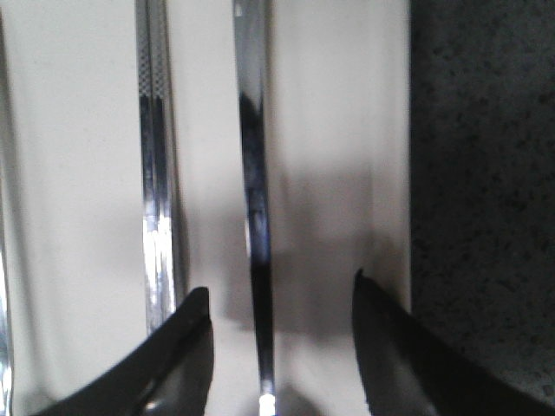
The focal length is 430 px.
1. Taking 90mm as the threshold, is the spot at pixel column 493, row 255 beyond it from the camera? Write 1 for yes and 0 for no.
1
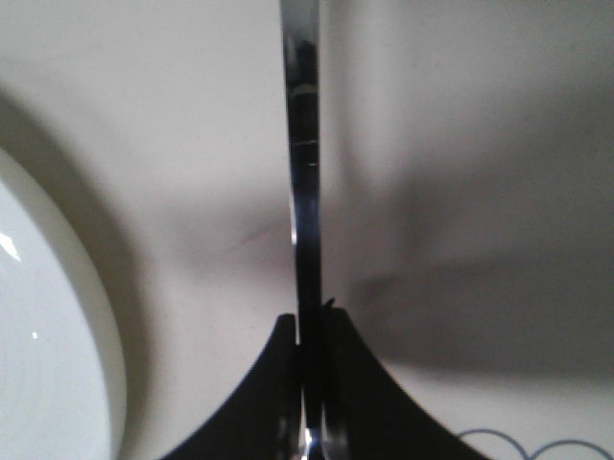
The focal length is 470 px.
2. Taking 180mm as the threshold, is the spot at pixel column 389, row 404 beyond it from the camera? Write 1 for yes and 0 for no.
0
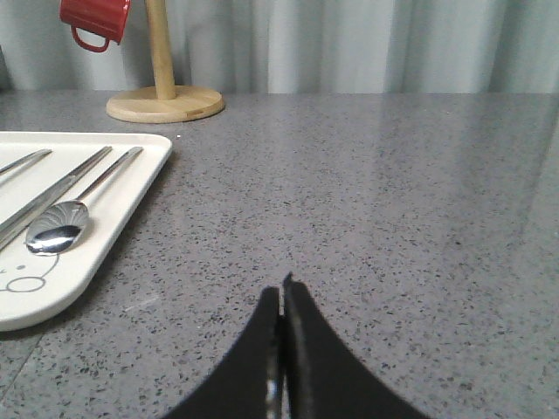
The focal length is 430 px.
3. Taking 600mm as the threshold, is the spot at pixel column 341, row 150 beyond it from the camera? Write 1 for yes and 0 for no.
0
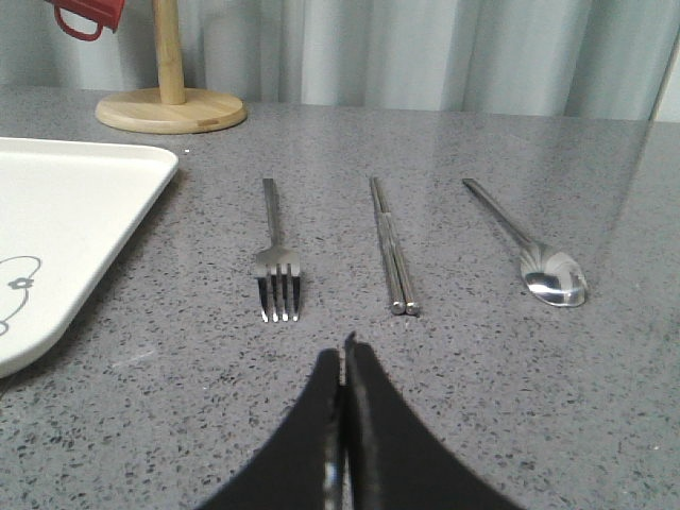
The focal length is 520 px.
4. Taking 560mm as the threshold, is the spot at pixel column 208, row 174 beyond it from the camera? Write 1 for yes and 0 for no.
0
